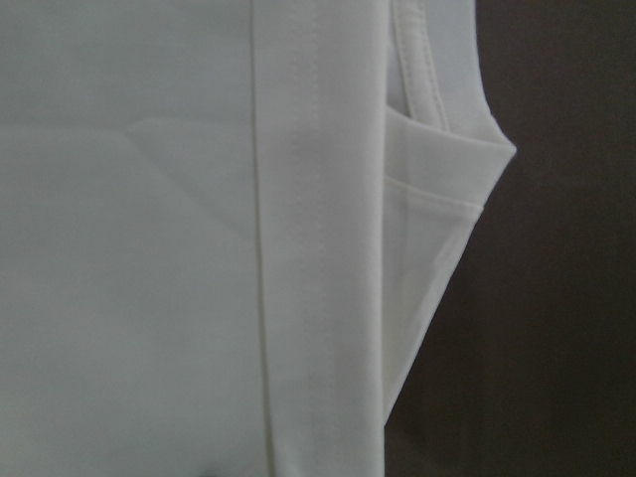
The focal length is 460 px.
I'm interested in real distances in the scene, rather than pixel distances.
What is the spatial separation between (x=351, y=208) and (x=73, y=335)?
0.309ft

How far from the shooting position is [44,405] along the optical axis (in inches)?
5.41

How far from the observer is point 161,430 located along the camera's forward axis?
0.471 ft

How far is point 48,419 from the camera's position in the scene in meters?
0.138

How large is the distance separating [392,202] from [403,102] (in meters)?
0.033

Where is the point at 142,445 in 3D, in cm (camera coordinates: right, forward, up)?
(-5.5, 14.3, -6.5)

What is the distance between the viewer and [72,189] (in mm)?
137

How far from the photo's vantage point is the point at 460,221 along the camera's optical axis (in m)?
0.156

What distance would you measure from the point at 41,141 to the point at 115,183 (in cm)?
2.4

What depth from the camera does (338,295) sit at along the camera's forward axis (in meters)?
0.151

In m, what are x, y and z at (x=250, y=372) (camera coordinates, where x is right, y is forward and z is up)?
(-0.022, 0.148, -0.044)

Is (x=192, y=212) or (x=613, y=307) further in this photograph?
(x=613, y=307)

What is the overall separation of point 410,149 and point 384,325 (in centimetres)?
5.9

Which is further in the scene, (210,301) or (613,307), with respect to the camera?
(613,307)

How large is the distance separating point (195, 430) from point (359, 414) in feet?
0.175

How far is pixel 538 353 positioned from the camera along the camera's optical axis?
163 millimetres

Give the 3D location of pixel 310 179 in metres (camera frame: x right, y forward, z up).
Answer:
(-0.003, 0.148, 0.019)

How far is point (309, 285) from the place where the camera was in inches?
5.89

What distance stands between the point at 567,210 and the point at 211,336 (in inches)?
5.10

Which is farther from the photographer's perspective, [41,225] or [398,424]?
[398,424]

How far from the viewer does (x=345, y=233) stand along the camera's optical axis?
15.0 cm
